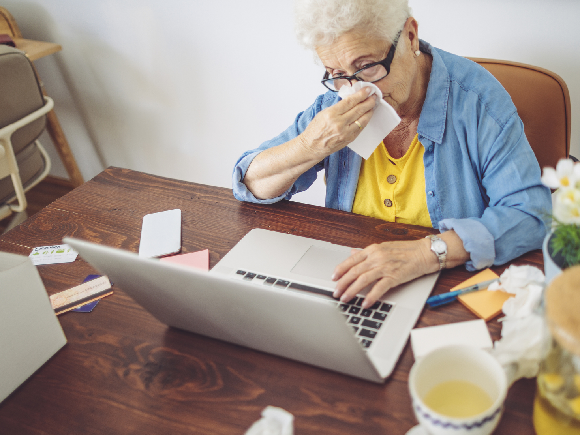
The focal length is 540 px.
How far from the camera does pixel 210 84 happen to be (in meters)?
2.47

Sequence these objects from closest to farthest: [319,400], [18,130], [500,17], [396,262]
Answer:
[319,400]
[396,262]
[500,17]
[18,130]

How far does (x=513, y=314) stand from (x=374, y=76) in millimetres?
604

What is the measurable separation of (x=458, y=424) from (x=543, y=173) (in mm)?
892

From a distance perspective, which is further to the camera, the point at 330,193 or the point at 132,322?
the point at 330,193

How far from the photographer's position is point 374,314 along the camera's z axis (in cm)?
94

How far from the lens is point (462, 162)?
4.16 feet

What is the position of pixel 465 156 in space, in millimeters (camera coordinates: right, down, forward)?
(405, -141, 1254)

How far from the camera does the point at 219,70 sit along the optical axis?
2.40 metres

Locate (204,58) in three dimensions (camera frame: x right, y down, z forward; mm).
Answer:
(-377, -705, 2399)

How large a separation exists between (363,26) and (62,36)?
2.12 m

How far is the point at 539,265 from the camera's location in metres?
0.99

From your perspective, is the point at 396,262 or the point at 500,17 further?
the point at 500,17

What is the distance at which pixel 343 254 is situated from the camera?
3.58 feet

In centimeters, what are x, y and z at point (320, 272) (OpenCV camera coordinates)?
(6, 11, 106)

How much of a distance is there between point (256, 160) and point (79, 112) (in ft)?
6.85

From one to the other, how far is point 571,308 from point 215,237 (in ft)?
2.59

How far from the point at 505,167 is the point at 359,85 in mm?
359

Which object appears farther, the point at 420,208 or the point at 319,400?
the point at 420,208

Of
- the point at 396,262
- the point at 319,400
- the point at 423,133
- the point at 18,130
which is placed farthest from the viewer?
the point at 18,130

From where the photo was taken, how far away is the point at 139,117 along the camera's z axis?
2.83 metres

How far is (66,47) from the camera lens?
2.78 metres

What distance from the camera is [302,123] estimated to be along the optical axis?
1.42m
